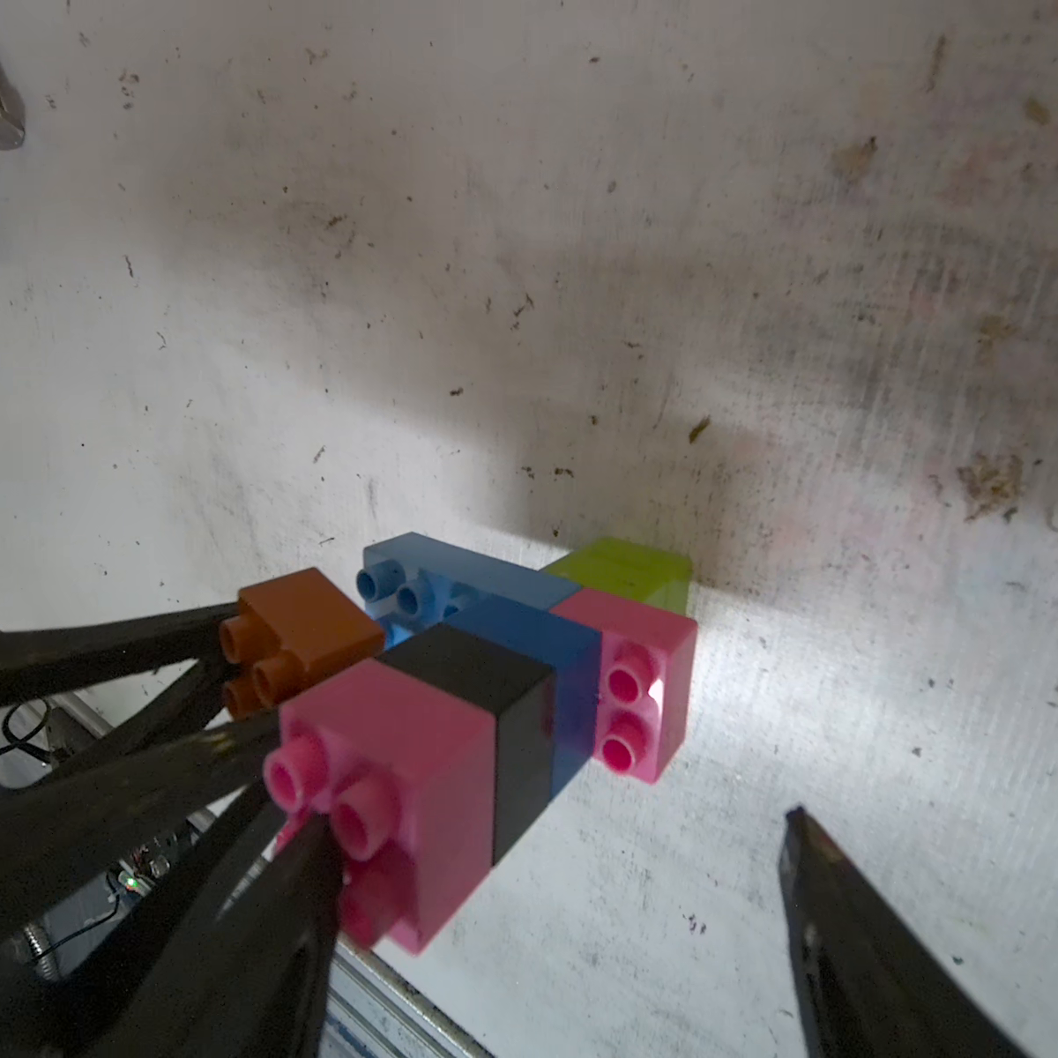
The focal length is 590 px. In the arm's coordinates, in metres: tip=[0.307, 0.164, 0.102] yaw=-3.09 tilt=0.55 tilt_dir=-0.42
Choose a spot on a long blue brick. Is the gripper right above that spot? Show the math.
Long blue brick: at (428, 578)
Spot straight below the gripper: (661, 720)
Gap right in the image ≈ -0.071 m
Gap up in the image ≈ 0.017 m
Image right, in the arm's axes = (cos(yaw), sin(yaw)) = (cos(-3.09), sin(-3.09)) = (-0.999, -0.052)
Image up, in the arm's axes = (-sin(yaw), cos(yaw)) = (0.052, -0.999)
Move = gap right × image right + gap up × image up = -0.071 × (-0.999, -0.052) + 0.017 × (0.052, -0.999) = (0.072, -0.013) m
New position = tip + move = (0.307, 0.164) + (0.072, -0.013) = (0.379, 0.151) m
Distance to move = √(0.072² + (-0.013)²) = 0.073 m
Lined up (within 0.02 m)? 0.073 ≥ 0.02, so no
